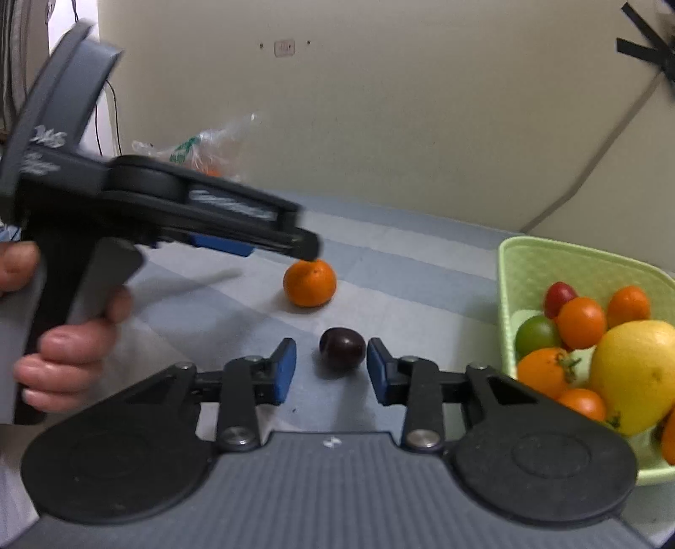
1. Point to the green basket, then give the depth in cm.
(549, 262), 18.7 cm
